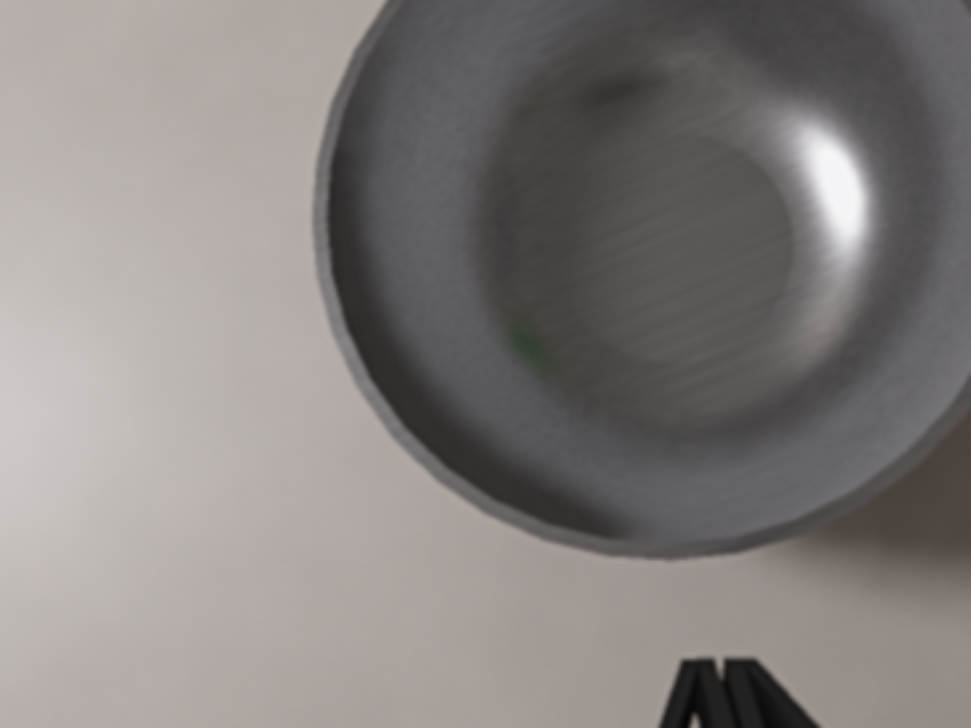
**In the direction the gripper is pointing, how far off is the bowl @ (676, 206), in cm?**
About 16.8 centimeters, forward only.

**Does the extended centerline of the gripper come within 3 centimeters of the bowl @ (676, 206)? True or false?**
True

